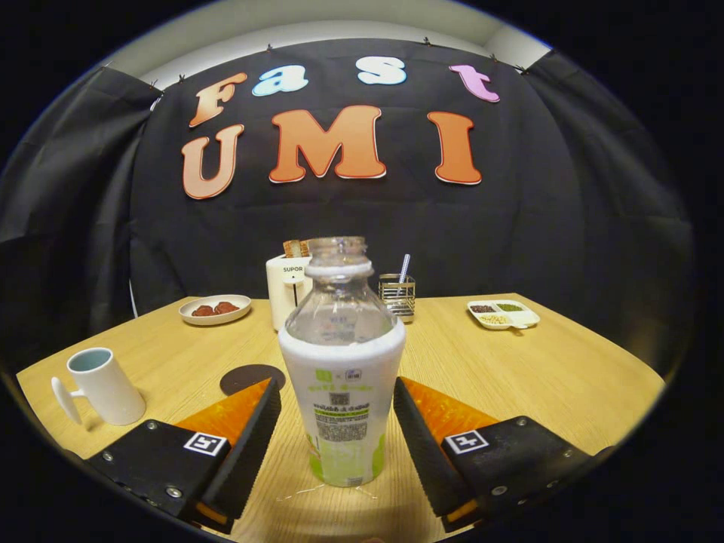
1. For the tabletop at <527, 377> and the juice bottle at <342, 377>, which is farther from the camera?
A: the juice bottle
B: the tabletop
B
2. For the spot at pixel <509, 413> and the dark round coaster at <250, 377>, which is farther from the camera?
A: the dark round coaster at <250, 377>
B: the spot at pixel <509, 413>
A
3. For the spot at pixel <504, 325> and the spot at pixel <456, 318>, which is farther from the camera?
A: the spot at pixel <456, 318>
B: the spot at pixel <504, 325>
A
